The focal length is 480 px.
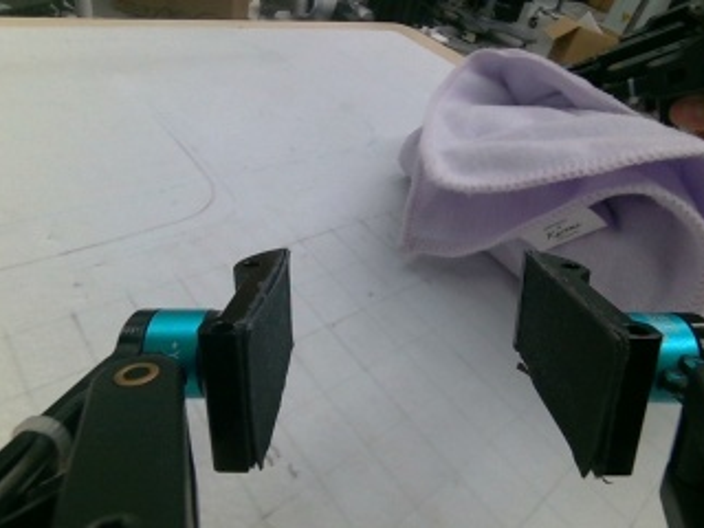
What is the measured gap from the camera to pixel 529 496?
15.8cm

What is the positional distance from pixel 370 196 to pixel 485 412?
0.14 metres

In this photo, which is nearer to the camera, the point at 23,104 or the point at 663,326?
the point at 663,326

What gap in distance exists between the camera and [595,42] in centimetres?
235.2

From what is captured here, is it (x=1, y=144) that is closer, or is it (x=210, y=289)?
(x=210, y=289)

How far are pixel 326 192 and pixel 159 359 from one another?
200 mm

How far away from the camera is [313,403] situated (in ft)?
0.54

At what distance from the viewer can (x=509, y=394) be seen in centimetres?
18.8

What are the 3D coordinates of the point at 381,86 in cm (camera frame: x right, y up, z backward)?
(2.5, 14.6, -39.4)

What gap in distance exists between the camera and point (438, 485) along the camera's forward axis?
0.504 ft

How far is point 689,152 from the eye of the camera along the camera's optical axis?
0.17 metres

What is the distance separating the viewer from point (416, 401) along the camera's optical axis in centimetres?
17.5

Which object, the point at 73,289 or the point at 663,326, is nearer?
the point at 663,326

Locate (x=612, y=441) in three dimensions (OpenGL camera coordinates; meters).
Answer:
(0.040, -0.027, -0.072)

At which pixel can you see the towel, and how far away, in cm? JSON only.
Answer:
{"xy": [553, 155], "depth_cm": 18.7}

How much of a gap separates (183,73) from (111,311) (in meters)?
0.21

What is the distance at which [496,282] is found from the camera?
9.37 inches

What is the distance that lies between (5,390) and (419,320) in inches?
5.81
